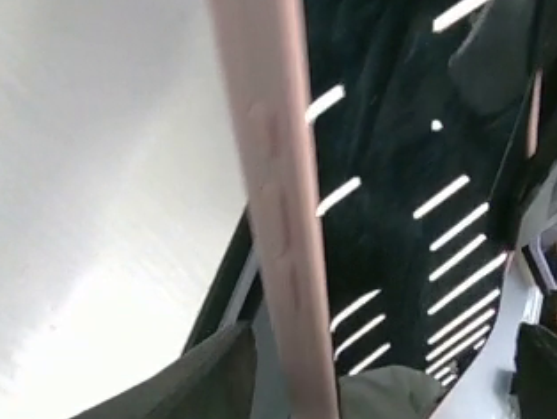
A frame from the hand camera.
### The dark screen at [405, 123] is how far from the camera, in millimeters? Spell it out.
one hundred one millimetres

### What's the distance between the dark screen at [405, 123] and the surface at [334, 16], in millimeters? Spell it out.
twenty-five millimetres

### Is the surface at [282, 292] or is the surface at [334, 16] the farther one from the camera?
the surface at [282, 292]

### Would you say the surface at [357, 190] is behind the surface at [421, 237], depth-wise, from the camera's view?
no

